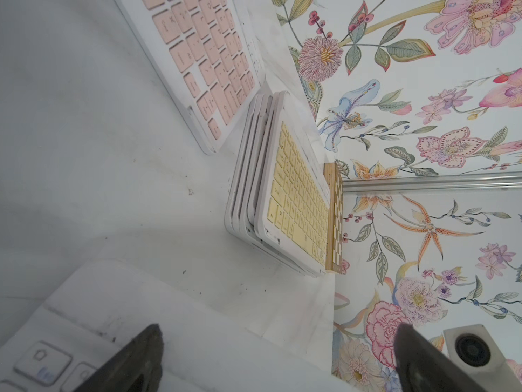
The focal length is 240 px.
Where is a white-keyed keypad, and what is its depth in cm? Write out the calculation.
Pixel: (43, 363)
Edge pixels: (25, 353), (61, 372)
Apparent size = sqrt((61 - 25)**2 + (372 - 353)**2) = 41 px
Physical size ~ 1.4 cm
Depth = focal length * physical size / apparent size = 240 * 1.4 / 41 = 8.2 cm
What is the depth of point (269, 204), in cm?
20.5
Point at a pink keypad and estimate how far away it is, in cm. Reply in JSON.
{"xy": [198, 18], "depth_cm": 17.3}
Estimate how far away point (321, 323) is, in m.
0.525
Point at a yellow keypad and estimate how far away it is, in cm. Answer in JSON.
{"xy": [298, 209], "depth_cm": 27.4}
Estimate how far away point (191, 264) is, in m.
0.166
